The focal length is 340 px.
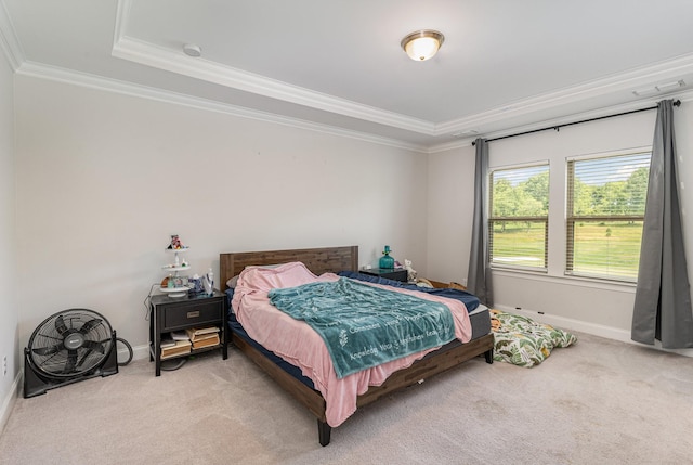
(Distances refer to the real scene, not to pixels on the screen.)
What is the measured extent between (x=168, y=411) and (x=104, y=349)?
3.28 ft

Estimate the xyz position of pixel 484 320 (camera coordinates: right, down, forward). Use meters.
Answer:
(1.23, 0.78, 3.07)

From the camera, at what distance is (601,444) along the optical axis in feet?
6.73

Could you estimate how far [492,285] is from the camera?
493cm

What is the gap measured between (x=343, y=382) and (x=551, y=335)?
2609 mm

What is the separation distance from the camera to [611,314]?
389cm

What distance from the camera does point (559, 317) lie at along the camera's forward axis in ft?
14.1

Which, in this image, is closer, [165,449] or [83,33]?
[165,449]

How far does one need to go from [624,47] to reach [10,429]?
17.0ft

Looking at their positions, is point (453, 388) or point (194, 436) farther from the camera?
point (453, 388)

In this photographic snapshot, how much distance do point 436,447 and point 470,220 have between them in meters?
3.72

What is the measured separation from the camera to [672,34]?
8.48 feet

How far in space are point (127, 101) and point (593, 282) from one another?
17.4 ft

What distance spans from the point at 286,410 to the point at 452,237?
388cm

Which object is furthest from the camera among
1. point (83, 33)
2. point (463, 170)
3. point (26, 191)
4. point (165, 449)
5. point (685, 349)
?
point (463, 170)

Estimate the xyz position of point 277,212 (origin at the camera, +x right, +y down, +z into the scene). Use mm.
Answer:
(-833, -236, 4176)

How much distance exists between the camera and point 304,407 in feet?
7.93

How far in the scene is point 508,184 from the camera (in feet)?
15.9

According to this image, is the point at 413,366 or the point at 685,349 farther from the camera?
the point at 685,349

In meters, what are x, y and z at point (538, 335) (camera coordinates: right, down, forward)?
(1.95, 1.04, 3.49)

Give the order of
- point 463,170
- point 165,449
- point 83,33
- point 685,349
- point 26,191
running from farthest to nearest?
point 463,170, point 685,349, point 26,191, point 83,33, point 165,449

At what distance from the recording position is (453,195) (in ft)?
17.8

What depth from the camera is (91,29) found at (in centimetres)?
233
